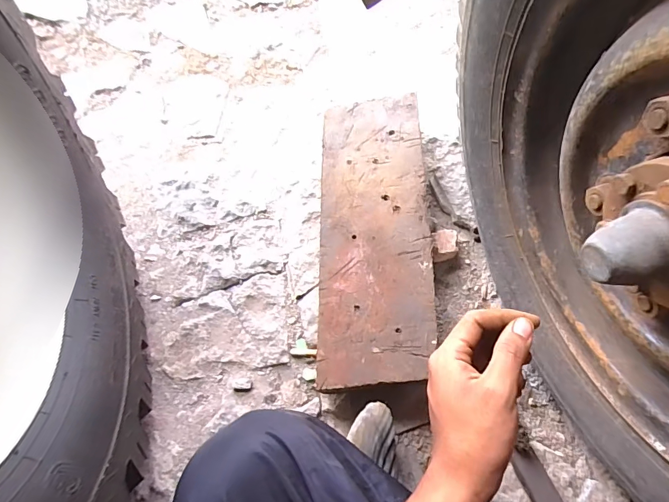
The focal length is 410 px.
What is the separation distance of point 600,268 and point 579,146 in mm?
144

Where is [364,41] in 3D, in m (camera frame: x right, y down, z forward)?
(0.069, -0.471, 0.918)

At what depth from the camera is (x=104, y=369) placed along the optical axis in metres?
0.473

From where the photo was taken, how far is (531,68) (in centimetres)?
38.1

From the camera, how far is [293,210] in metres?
0.711

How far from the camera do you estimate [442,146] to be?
72.5cm

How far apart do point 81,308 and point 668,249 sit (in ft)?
1.837

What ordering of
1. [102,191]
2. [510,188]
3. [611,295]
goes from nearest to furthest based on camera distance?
[611,295] → [510,188] → [102,191]

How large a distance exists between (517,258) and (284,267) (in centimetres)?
35.7

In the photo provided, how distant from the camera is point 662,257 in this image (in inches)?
9.88

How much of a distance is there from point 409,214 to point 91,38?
31.98 inches

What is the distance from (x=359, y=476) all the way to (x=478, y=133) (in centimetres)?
39.8

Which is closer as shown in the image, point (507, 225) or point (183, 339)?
point (507, 225)

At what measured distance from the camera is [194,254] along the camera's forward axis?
69.2cm

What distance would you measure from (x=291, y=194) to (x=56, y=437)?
0.462 m

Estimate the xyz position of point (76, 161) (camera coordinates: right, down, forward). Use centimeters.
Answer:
(-31.9, -11.2, 54.5)

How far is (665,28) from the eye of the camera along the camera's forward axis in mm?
243

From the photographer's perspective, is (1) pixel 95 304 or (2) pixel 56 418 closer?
(2) pixel 56 418

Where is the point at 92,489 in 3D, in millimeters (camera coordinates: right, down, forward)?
(-211, 209, 382)

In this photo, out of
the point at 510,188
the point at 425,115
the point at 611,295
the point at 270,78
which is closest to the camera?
the point at 611,295

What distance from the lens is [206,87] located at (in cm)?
84.7

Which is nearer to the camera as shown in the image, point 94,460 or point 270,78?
point 94,460

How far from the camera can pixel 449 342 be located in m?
0.307
